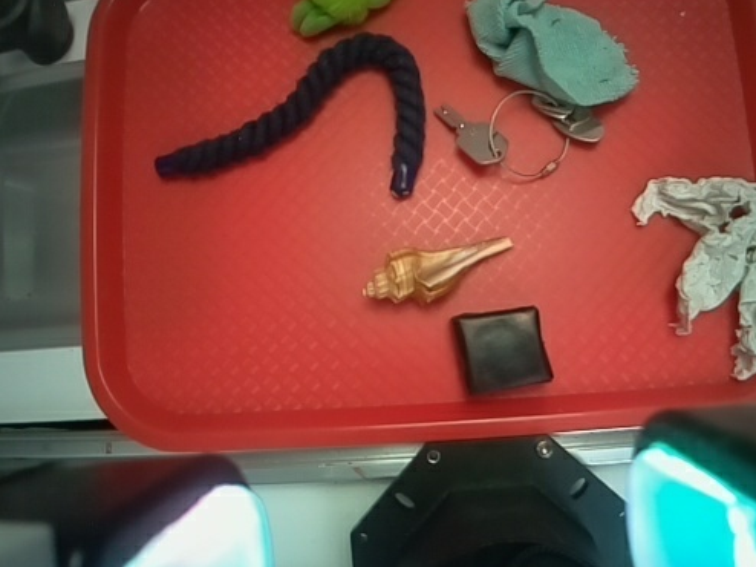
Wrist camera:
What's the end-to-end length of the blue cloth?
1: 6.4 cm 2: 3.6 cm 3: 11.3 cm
3: 11.3 cm
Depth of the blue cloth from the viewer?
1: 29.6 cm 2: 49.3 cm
1: 29.6 cm
